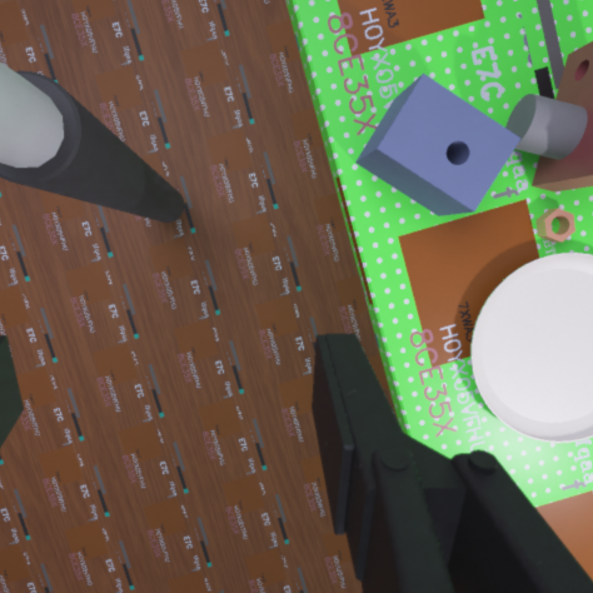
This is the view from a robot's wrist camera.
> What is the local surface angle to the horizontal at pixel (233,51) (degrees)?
0°.
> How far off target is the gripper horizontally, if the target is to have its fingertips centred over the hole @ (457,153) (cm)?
21.0 centimeters.
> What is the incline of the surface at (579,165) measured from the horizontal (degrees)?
90°.
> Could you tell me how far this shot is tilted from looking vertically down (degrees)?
9°.
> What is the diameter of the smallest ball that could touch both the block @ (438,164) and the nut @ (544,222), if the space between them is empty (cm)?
7.7 centimeters.
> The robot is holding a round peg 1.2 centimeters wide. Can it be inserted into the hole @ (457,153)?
Yes.
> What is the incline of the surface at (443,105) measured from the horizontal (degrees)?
0°.
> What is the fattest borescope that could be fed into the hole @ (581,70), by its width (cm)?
1.6 centimeters.
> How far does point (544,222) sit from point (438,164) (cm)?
13.6 centimeters.
